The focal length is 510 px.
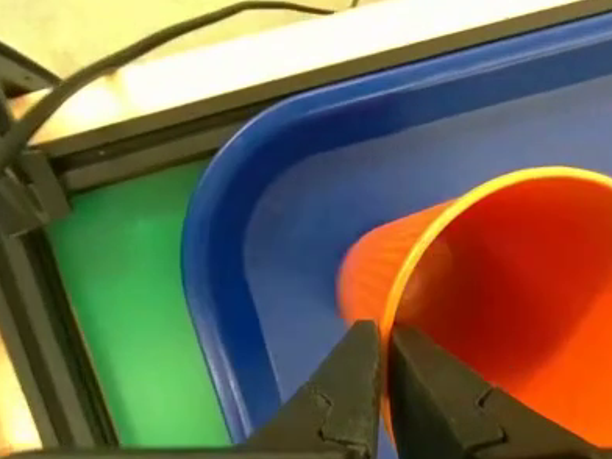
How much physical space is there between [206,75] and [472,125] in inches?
5.27

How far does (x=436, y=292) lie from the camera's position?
19.3 centimetres

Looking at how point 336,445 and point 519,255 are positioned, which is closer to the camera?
point 336,445

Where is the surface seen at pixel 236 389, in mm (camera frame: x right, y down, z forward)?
(-30, 70, 219)

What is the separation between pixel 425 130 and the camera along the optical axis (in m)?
0.25

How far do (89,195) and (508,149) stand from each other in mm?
211

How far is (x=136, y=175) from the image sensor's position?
25.4 cm

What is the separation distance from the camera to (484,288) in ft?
0.58

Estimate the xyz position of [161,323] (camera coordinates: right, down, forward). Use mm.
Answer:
(-72, 48, 257)

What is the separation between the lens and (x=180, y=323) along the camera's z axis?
25.8 cm

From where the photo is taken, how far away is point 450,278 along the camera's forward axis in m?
0.19

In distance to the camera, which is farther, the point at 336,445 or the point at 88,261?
the point at 88,261

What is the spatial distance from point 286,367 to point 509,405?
0.20 meters

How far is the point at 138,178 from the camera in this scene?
25.6 cm

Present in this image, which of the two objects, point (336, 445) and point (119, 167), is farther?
point (119, 167)

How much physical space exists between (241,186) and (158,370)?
4.07 inches

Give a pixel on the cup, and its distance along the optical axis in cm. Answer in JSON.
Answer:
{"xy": [539, 306], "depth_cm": 15.3}

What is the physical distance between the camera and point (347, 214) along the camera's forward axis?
0.25 m
